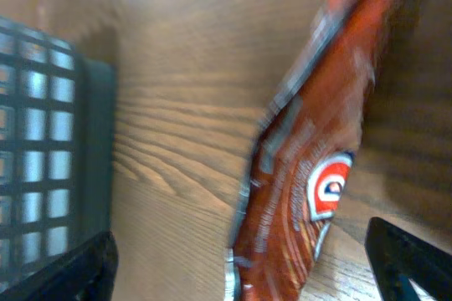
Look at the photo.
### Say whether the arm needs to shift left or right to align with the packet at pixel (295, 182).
right

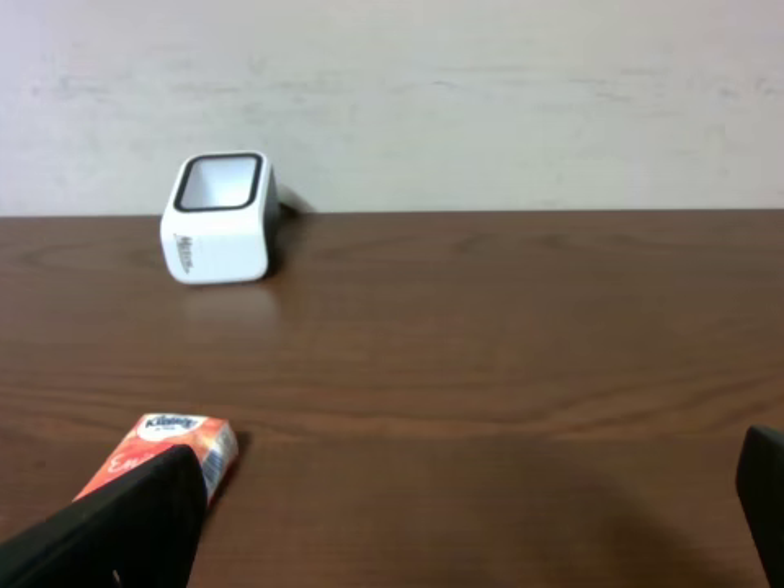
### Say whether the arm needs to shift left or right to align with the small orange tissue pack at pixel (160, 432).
left

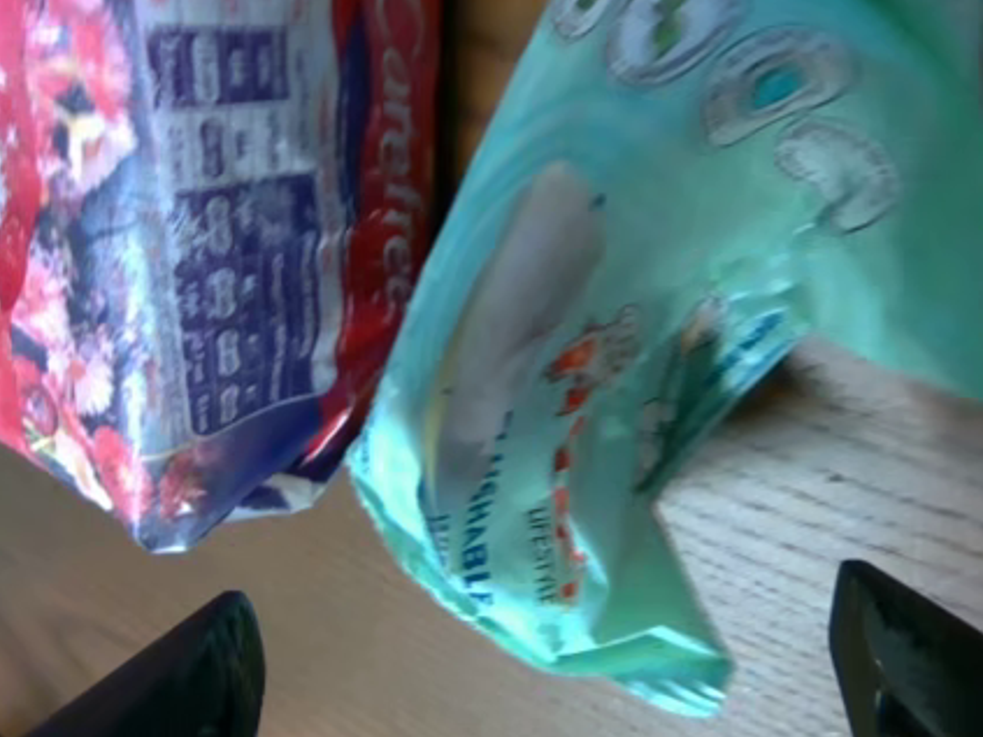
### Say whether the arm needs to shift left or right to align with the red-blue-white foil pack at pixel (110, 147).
left

